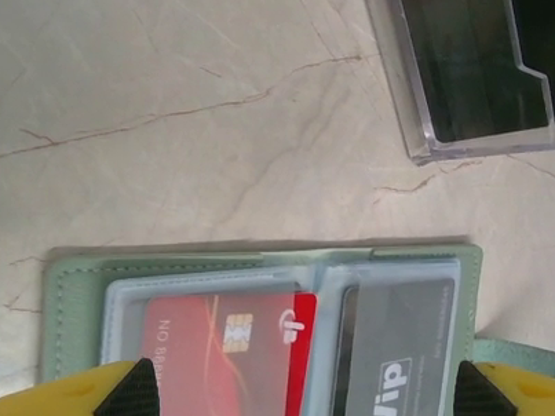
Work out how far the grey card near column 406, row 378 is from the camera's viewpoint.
approximately 7.6 in
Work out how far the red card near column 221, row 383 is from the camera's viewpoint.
approximately 6.0 in
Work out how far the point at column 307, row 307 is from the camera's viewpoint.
approximately 6.5 in
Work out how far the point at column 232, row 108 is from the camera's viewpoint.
approximately 6.0 in
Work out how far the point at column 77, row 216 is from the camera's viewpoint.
approximately 5.3 in
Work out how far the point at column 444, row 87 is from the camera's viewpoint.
approximately 6.8 in
